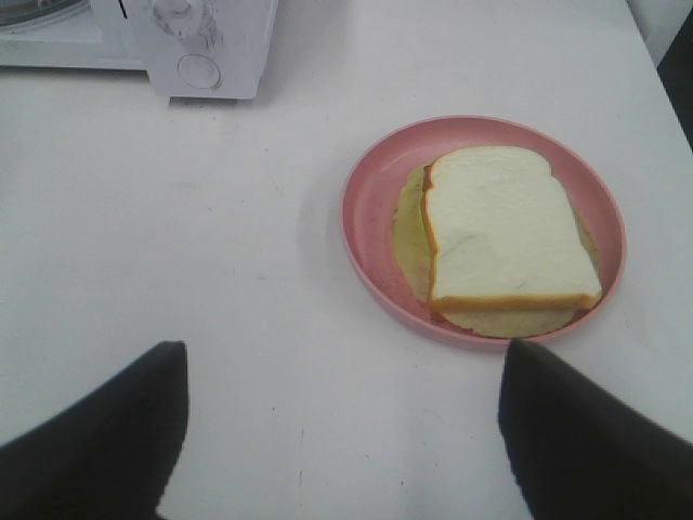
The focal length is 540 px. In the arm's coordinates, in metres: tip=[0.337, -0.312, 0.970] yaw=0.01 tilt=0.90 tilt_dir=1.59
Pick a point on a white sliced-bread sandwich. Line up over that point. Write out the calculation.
White sliced-bread sandwich: at (500, 229)
Going straight down, the gripper lands at: (340, 496)
Gap right in the picture ≈ 0.109 m
Gap up in the picture ≈ 0.159 m
Picture right, in the arm's axes = (cos(yaw), sin(yaw)) = (cos(0.01), sin(0.01)) = (1.000, 0.010)
Picture up, in the arm's axes = (-sin(yaw), cos(yaw)) = (-0.010, 1.000)
Move = gap right × picture right + gap up × picture up = 0.109 × (1.000, 0.010) + 0.159 × (-0.010, 1.000) = (0.107, 0.160) m
Goal = tip + move = (0.337, -0.312) + (0.107, 0.160) = (0.444, -0.152) m
Length of the move = √(0.107² + 0.160²) = 0.192 m
Lined up already (within 0.02 m)? 0.192 ≥ 0.02, so no
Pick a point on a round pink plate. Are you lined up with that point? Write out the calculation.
Round pink plate: at (374, 206)
Going straight down, the gripper lands at: (340, 496)
Gap right in the picture ≈ 0.027 m
Gap up in the picture ≈ 0.209 m
Picture right, in the arm's axes = (cos(yaw), sin(yaw)) = (cos(0.01), sin(0.01)) = (1.000, 0.010)
Picture up, in the arm's axes = (-sin(yaw), cos(yaw)) = (-0.010, 1.000)
Move = gap right × picture right + gap up × picture up = 0.027 × (1.000, 0.010) + 0.209 × (-0.010, 1.000) = (0.025, 0.209) m
Goal = tip + move = (0.337, -0.312) + (0.025, 0.209) = (0.362, -0.103) m
Length of the move = √(0.025² + 0.209²) = 0.210 m
Lined up (within 0.02 m)? 0.210 ≥ 0.02, so no
